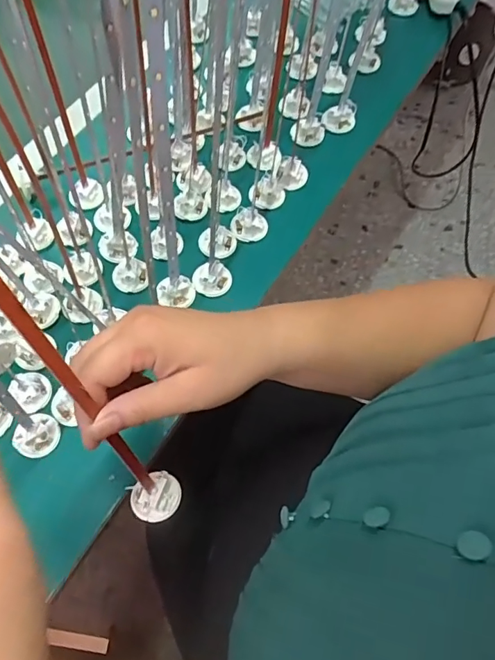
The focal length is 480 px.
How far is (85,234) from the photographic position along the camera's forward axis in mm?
493

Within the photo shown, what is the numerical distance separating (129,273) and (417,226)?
1.241m

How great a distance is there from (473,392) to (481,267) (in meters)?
1.316

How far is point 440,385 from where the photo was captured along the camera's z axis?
0.877 ft

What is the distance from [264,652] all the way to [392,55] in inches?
27.86

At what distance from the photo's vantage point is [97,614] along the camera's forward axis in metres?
0.909

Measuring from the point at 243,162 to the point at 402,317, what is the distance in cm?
30.8

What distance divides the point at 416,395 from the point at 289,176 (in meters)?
0.352

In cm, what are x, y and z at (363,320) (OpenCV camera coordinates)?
(7.2, -0.1, 33.2)

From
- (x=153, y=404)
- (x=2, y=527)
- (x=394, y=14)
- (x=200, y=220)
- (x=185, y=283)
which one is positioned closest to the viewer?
(x=2, y=527)

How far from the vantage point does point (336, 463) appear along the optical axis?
27.0 cm

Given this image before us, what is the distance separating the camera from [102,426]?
25.5 cm

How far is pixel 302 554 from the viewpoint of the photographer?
22.5 centimetres

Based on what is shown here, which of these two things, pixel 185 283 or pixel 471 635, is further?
pixel 185 283

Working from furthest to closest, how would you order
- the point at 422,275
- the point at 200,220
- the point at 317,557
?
1. the point at 422,275
2. the point at 200,220
3. the point at 317,557

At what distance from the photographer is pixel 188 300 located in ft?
1.533

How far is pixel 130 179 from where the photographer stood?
523 mm

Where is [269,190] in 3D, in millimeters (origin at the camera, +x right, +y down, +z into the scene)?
(15, -140, 538)

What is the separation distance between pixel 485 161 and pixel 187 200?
1.396 m

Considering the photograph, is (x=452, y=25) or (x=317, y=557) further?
(x=452, y=25)

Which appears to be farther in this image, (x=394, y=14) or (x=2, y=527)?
(x=394, y=14)

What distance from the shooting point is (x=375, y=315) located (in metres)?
0.339

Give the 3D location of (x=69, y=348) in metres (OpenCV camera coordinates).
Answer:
(-0.166, 0.022, 0.415)
